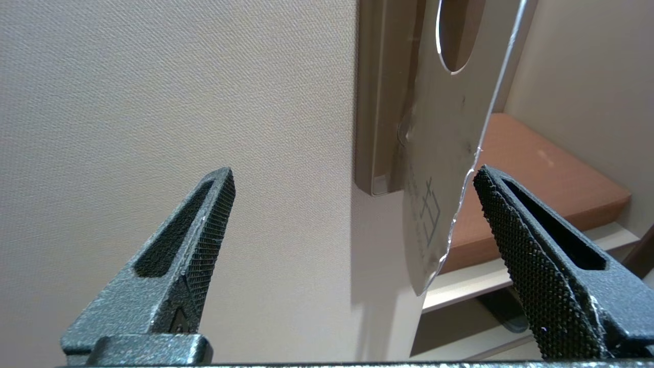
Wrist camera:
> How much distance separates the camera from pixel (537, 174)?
77.6 centimetres
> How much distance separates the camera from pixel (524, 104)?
95.6 centimetres
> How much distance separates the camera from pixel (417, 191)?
21.5 centimetres
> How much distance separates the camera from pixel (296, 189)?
24.4 centimetres
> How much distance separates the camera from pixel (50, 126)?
16.6 centimetres
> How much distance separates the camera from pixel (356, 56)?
20.0 centimetres
